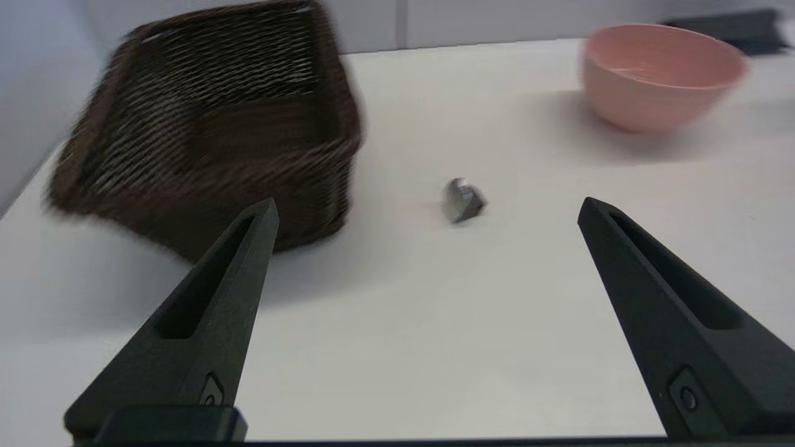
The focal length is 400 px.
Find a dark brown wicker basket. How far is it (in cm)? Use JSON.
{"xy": [205, 130], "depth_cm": 44.5}
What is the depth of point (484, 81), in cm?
51.6
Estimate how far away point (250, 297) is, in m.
0.097
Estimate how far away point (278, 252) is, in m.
0.327
